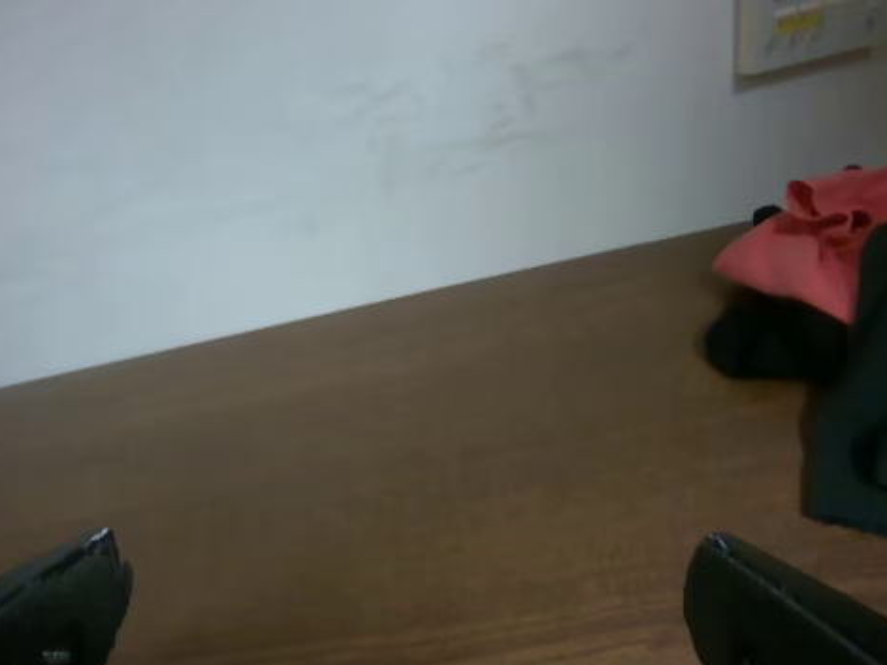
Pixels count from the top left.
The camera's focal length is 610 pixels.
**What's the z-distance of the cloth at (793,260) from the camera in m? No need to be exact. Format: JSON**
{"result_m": 0.43}

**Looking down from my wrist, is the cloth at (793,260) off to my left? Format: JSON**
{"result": false}

